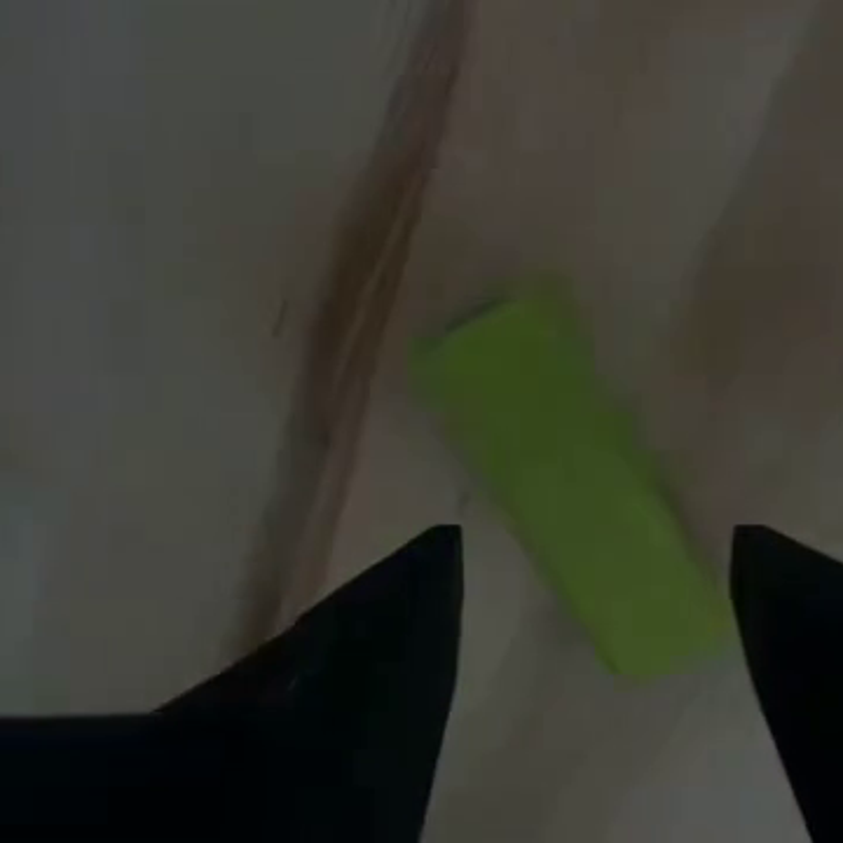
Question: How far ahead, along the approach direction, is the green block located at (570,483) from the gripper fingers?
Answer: 2.4 cm.

